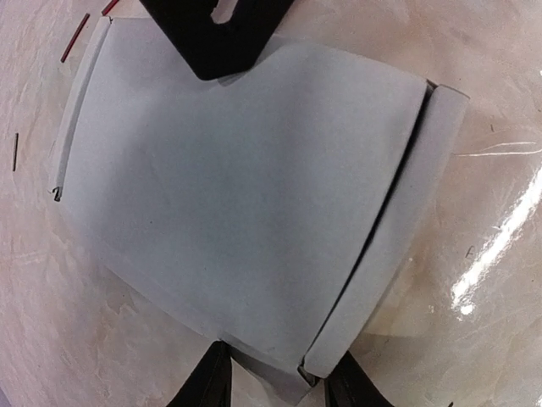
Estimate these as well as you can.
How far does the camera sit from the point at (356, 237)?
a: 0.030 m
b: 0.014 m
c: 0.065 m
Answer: c
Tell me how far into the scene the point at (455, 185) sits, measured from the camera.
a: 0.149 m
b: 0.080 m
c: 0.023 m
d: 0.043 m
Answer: b
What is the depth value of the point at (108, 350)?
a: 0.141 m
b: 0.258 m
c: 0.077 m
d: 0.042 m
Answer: a
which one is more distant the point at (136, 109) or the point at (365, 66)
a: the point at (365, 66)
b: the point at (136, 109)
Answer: b
